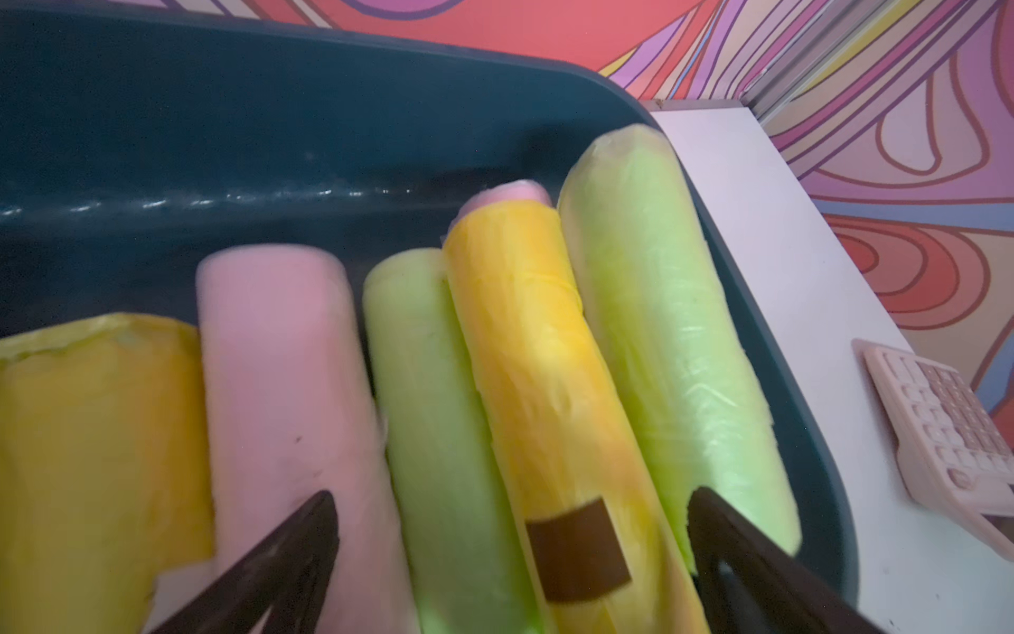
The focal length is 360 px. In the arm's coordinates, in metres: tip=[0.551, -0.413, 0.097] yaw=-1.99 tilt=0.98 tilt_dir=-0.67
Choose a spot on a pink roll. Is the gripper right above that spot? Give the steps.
Pink roll: at (293, 430)
Going straight down, the gripper lands at: (489, 510)
Offset right in the image ≈ -0.059 m
Offset up in the image ≈ 0.020 m
Image right, in the arm's axes = (cos(yaw), sin(yaw)) = (cos(-1.99), sin(-1.99)) = (-0.407, -0.913)
Image up, in the arm's axes = (-sin(yaw), cos(yaw)) = (0.913, -0.407)
Move = offset right × image right + offset up × image up = -0.059 × (-0.407, -0.913) + 0.020 × (0.913, -0.407) = (0.042, 0.046) m
Target = tip + move = (0.551, -0.413) + (0.042, 0.046) = (0.593, -0.367) m
Length of the move = √(0.042² + 0.046²) = 0.062 m
Lined up (within 0.02 m)? 0.062 ≥ 0.02, so no
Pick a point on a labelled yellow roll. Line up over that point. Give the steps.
Labelled yellow roll: at (610, 577)
Going straight down, the gripper lands at: (489, 510)
Offset right in the image ≈ 0.022 m
Offset up in the image ≈ -0.013 m
Image right, in the arm's axes = (cos(yaw), sin(yaw)) = (cos(-1.99), sin(-1.99)) = (-0.407, -0.913)
Image up, in the arm's axes = (-sin(yaw), cos(yaw)) = (0.913, -0.407)
Move = offset right × image right + offset up × image up = 0.022 × (-0.407, -0.913) + (-0.013) × (0.913, -0.407) = (-0.021, -0.015) m
Target = tip + move = (0.551, -0.413) + (-0.021, -0.015) = (0.530, -0.428) m
Length of the move = √((-0.021)² + (-0.015)²) = 0.026 m
Lined up before moving (within 0.02 m)? 0.026 ≥ 0.02, so no
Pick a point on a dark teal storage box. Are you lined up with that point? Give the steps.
Dark teal storage box: at (191, 135)
Going straight down, the gripper lands at: (489, 510)
Offset right in the image ≈ -0.122 m
Offset up in the image ≈ 0.123 m
Image right, in the arm's axes = (cos(yaw), sin(yaw)) = (cos(-1.99), sin(-1.99)) = (-0.407, -0.913)
Image up, in the arm's axes = (-sin(yaw), cos(yaw)) = (0.913, -0.407)
Move = offset right × image right + offset up × image up = -0.122 × (-0.407, -0.913) + 0.123 × (0.913, -0.407) = (0.162, 0.061) m
Target = tip + move = (0.551, -0.413) + (0.162, 0.061) = (0.713, -0.352) m
Length of the move = √(0.162² + 0.061²) = 0.173 m
Lined up (within 0.02 m)? 0.173 ≥ 0.02, so no
